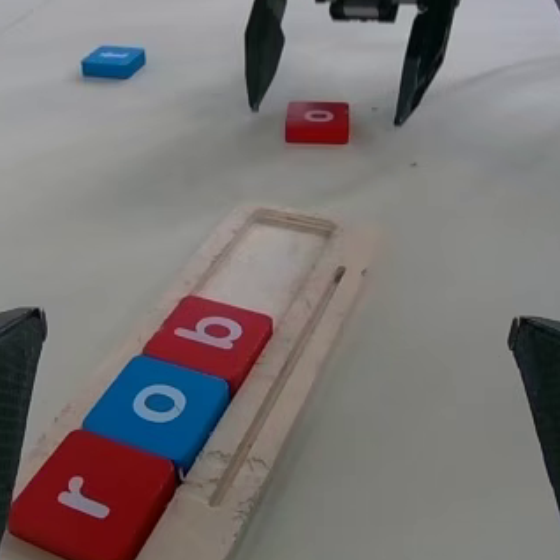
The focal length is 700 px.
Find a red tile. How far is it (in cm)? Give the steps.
Position in the image: (92, 506)
Edge pixels: (63, 557), (120, 444)
Size in the image = √((120 − 63)² + (557 − 444)²) = 127 px
Physical size ≈ 3.3 cm
Depth = focal length × physical size ÷ size in the image = 700 × 3.3 ÷ 127 = 18.2 cm
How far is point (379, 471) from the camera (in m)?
0.204
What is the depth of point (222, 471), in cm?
19.1
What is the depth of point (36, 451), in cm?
20.2
